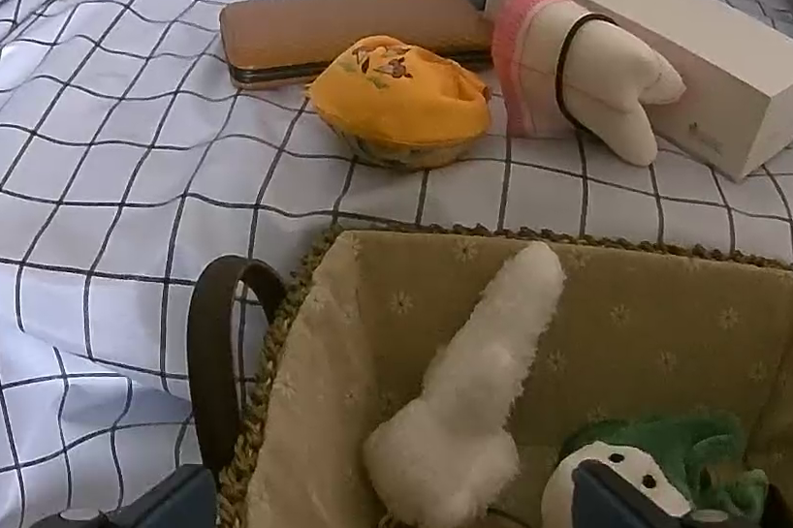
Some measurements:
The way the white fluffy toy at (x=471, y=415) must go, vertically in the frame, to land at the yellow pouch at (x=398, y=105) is up.
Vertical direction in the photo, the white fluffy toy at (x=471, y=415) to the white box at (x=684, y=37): up.
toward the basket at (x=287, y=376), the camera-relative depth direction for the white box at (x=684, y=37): closer
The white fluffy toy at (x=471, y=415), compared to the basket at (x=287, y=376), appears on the right side in the image.
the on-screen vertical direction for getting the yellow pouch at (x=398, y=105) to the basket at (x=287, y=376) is down
